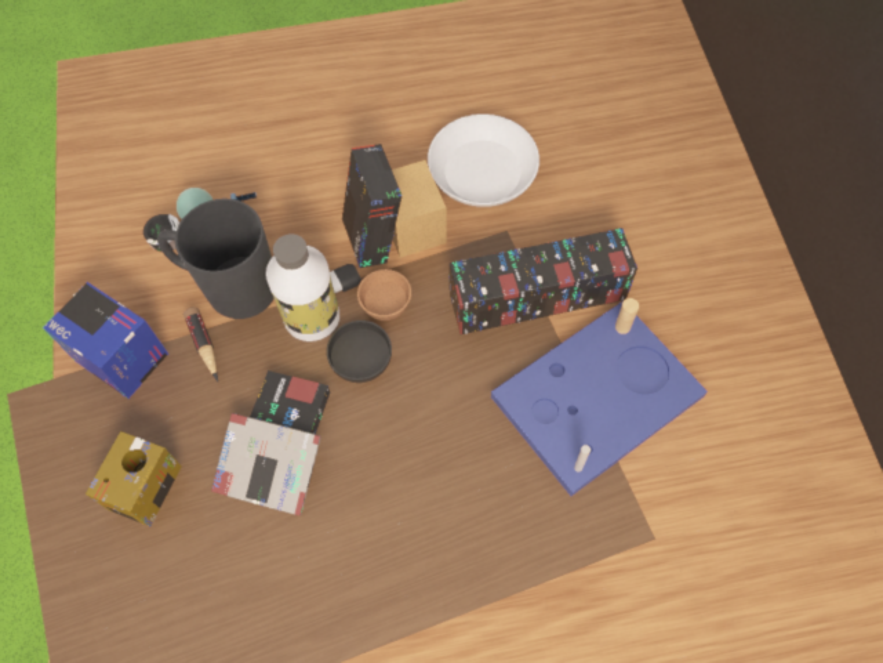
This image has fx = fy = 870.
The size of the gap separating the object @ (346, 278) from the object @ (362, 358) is 40 mm.
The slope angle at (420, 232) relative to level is 90 deg.
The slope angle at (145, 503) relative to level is 90 deg.
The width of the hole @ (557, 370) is 15 mm.
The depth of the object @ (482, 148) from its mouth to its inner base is 22 mm.
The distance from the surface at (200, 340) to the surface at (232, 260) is 102 mm.
